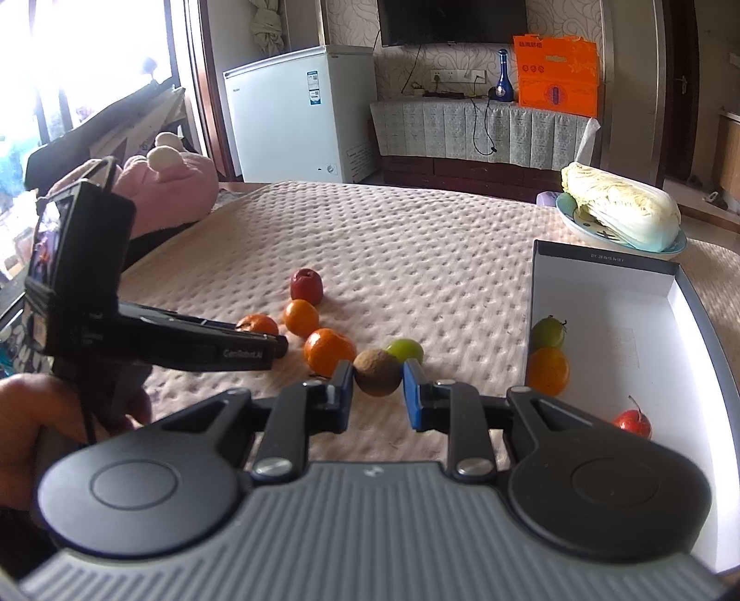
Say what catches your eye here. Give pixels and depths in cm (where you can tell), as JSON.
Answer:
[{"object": "small red fruit", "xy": [632, 422], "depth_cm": 14.9}, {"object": "plate", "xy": [598, 229]}, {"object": "cloth-covered cabinet", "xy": [481, 130], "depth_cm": 155.1}, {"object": "brown kiwi", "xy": [378, 372], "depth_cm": 13.7}, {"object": "white box", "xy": [648, 324], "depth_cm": 24.7}, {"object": "green fruit", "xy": [547, 331], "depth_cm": 23.2}]

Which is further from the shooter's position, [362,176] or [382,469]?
[362,176]

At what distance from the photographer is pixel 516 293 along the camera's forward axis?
315 millimetres

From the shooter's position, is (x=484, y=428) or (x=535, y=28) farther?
(x=535, y=28)

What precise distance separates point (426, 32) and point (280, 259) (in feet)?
6.544

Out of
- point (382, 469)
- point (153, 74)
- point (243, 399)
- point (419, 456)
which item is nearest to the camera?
point (382, 469)

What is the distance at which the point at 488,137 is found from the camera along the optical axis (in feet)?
5.113

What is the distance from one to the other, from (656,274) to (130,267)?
2.297 feet

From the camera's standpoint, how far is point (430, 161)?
1.803 meters

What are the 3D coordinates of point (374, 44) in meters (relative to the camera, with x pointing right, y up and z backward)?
(-0.006, 1.604, -1.891)

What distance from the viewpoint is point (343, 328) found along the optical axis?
300mm

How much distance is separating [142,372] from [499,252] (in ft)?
1.207

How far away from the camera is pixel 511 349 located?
0.257 metres

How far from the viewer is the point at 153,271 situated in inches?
16.76

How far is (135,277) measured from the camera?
41.9 cm

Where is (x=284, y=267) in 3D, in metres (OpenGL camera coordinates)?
(-0.108, 0.020, -0.398)

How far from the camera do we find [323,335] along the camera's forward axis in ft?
0.797

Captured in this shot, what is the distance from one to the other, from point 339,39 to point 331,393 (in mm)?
2576
